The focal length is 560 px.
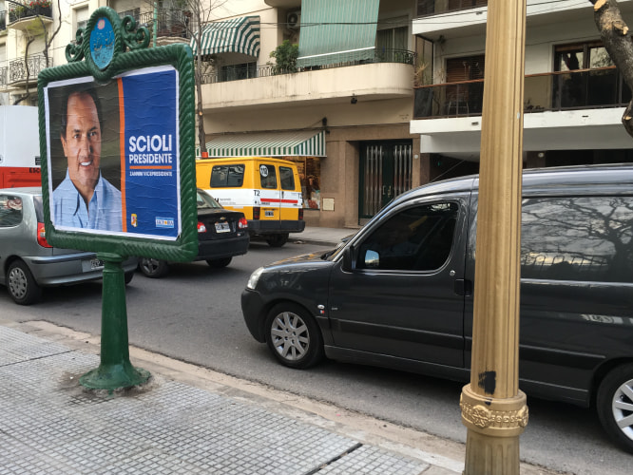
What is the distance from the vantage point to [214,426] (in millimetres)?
3867

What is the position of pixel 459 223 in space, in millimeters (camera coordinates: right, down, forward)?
(1107, -108, 4352)

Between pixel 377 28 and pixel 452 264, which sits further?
pixel 377 28

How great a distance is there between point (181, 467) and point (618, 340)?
2.86 metres

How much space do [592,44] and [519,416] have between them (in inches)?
632

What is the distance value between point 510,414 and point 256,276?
3580 millimetres

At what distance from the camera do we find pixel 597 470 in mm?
3563

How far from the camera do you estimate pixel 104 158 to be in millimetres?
4515

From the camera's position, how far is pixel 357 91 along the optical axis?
59.2 feet

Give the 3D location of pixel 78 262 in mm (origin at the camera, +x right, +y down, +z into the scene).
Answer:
(-3309, 349, 7741)

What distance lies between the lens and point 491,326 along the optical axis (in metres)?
2.26

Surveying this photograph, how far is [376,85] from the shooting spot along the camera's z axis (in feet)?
58.0

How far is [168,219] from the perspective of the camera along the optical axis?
4122 mm

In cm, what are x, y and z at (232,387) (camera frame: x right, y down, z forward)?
(-70, 125, 469)

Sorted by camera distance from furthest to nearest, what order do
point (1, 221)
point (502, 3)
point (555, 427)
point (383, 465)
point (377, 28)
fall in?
point (377, 28) > point (1, 221) > point (555, 427) > point (383, 465) > point (502, 3)

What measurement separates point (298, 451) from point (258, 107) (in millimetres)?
19240

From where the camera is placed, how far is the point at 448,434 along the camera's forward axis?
4.06 meters

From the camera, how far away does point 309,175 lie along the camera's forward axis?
21.3m

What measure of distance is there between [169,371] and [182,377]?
210mm

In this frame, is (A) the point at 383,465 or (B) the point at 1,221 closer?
(A) the point at 383,465

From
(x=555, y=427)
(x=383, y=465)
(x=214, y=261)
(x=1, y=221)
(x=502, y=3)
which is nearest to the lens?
(x=502, y=3)

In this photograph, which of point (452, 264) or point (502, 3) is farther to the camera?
point (452, 264)

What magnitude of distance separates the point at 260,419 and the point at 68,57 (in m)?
3.44
